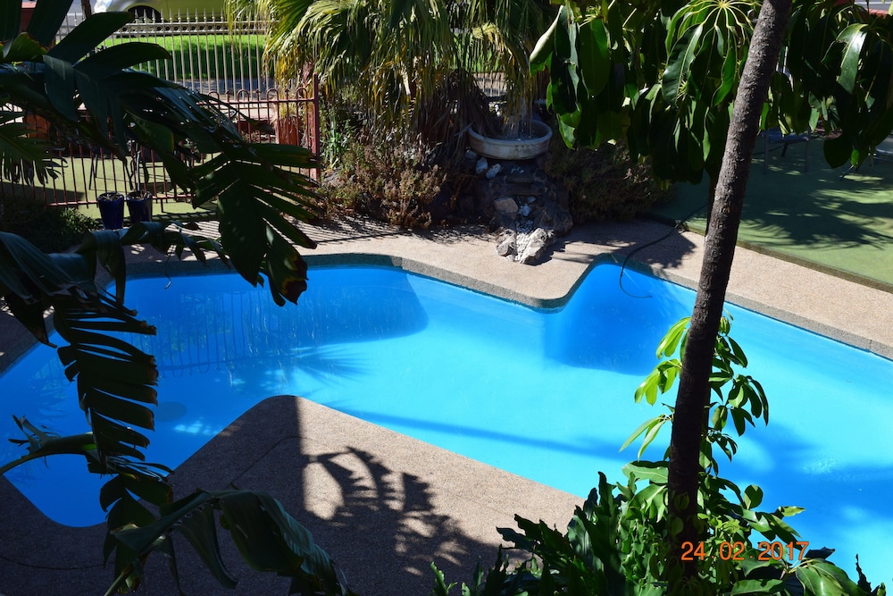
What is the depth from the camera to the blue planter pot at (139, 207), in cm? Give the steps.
Edges: (139, 190), (139, 222)
Actual span parallel to the image plane ≈ 35.7 cm
Apparent span = 222 − 190 = 32 px
Focal length ≈ 860 px
Depth = focal length × actual span / apparent span = 860 × 35.7 / 32 = 959.4 cm
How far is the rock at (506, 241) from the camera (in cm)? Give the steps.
Edges: (506, 229), (506, 257)
Actual span parallel to the image plane ≈ 32.6 cm
Apparent span = 257 − 229 = 28 px
Depth = focal length × actual span / apparent span = 860 × 32.6 / 28 = 1001.3 cm
